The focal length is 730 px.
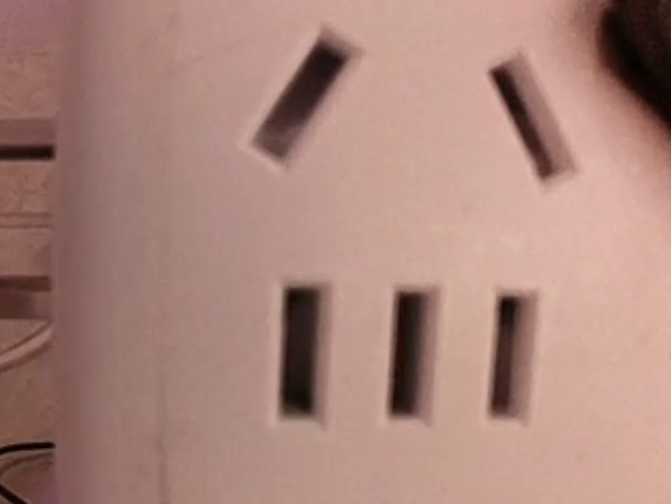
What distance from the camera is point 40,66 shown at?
656mm

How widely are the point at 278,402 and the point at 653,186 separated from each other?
0.03m

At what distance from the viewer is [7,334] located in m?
0.40

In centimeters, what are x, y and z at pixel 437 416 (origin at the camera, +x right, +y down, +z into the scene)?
(0.6, 1.0, 4.4)

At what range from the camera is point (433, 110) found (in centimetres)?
4.3

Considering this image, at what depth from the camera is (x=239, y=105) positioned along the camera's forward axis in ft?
0.14

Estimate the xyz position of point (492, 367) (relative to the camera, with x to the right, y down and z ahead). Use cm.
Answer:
(1.0, 0.7, 4.5)

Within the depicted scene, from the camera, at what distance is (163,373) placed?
0.04 meters

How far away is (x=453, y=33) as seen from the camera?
0.141ft

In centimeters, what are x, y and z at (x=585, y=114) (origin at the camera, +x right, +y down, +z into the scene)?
(1.6, -0.9, 4.5)

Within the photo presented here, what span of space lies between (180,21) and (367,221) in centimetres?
1.6

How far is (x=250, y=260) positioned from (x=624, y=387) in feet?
0.09

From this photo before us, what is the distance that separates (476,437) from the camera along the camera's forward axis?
4.5cm

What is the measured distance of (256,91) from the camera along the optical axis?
0.136 feet

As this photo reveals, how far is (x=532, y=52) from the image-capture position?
0.04 meters

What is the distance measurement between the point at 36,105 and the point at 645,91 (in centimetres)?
63.4
